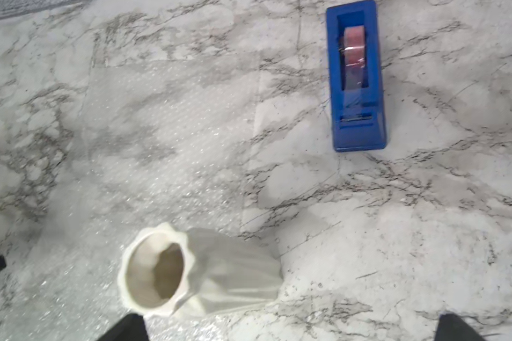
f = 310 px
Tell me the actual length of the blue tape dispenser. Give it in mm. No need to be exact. 162 millimeters
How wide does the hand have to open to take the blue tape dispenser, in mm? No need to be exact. 56 millimeters
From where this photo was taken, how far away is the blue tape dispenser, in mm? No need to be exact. 375 millimeters
